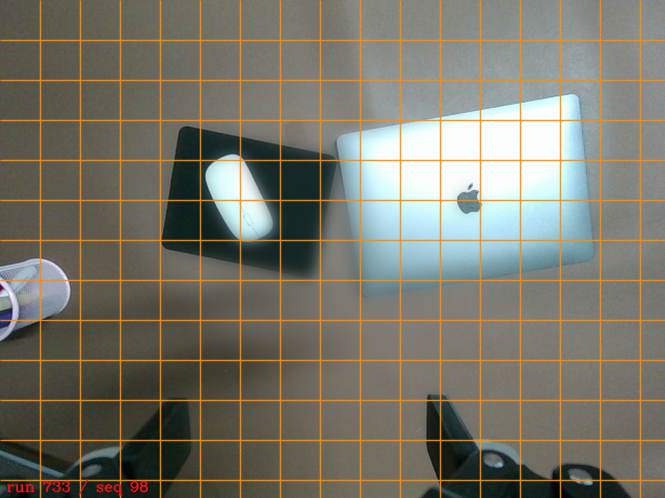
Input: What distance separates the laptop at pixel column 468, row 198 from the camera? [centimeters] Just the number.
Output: 51.0
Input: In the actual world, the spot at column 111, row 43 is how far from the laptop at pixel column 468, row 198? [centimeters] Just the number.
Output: 49.2
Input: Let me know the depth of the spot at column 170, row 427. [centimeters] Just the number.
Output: 13.3
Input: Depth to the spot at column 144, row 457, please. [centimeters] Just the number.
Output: 11.6
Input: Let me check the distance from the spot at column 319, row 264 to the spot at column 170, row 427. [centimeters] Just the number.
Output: 40.3
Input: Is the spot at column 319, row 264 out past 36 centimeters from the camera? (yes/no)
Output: yes
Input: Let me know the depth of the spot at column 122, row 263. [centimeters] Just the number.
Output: 54.0
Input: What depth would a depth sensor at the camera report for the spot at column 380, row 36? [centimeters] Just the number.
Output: 49.4
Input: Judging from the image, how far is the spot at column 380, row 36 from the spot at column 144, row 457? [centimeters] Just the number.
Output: 51.2
